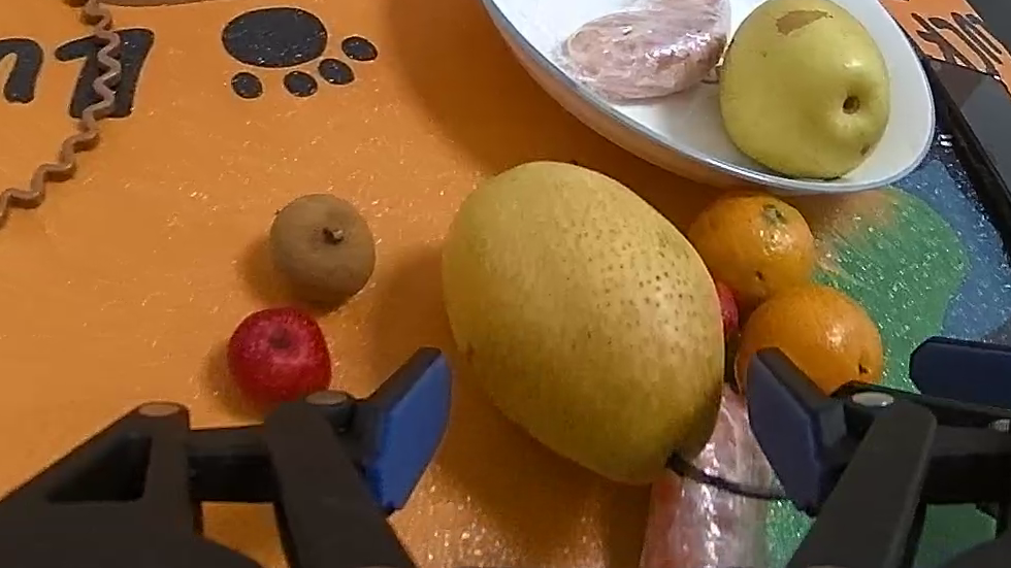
<question>Which side of the pear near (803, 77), right or left in the camera view, faces away from the large yellow fruit near (585, 310)?
A) right B) left</question>
<answer>A</answer>
<question>To drag the pear toward the centre of the photo, which way should it be pulled, left or right?
A) right B) left</question>
<answer>B</answer>
<question>Raising the minimum range of a depth filter until one of the pear or the plastic-wrapped pinkish fruit near (699, 524) is dropped, which goes first?
A) the plastic-wrapped pinkish fruit B) the pear</question>
<answer>A</answer>
<question>With a dark bar growing down from the image's top, would the pear stay uncovered longer than the plastic-wrapped pinkish fruit near (699, 524)?
A) no B) yes</question>
<answer>A</answer>
<question>Adding atmospheric haze in post, where far objects fade toward gray, which of the pear or the large yellow fruit near (585, 310) would keep more of its original color?
A) the large yellow fruit B) the pear</question>
<answer>A</answer>
<question>If I exchange the positions of the large yellow fruit near (585, 310) and the small brown fruit near (321, 240), which way does the small brown fruit near (321, 240) travel in this photo, left or right?
A) right B) left</question>
<answer>A</answer>
